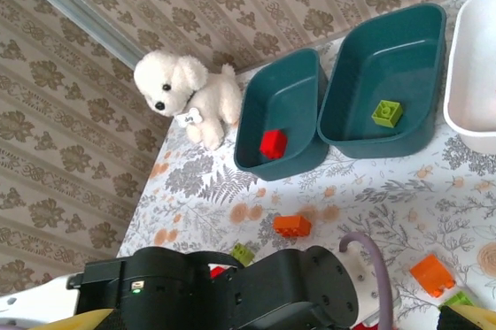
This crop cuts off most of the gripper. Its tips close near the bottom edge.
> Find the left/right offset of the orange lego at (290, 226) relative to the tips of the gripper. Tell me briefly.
From here, 19 millimeters to the right.
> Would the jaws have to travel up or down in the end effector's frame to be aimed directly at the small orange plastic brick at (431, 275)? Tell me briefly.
Move the gripper down.
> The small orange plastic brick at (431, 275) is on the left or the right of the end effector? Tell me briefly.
Hmm, right.
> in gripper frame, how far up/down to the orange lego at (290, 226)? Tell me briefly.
Shift 189 millimeters down.
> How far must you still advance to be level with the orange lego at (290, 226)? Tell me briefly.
Approximately 367 millimeters.
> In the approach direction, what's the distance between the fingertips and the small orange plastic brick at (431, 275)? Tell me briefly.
Still 229 millimeters.
